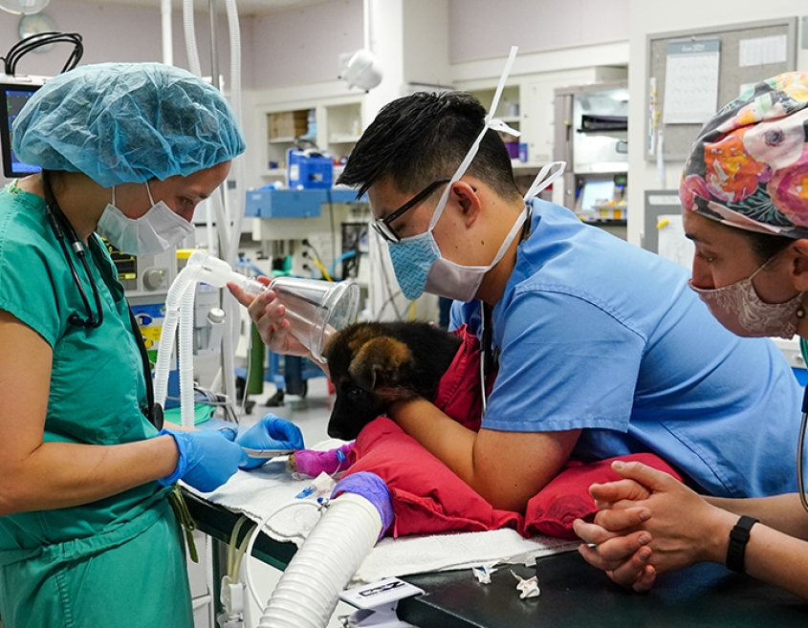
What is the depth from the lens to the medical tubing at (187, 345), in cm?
180.3
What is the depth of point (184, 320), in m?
1.792
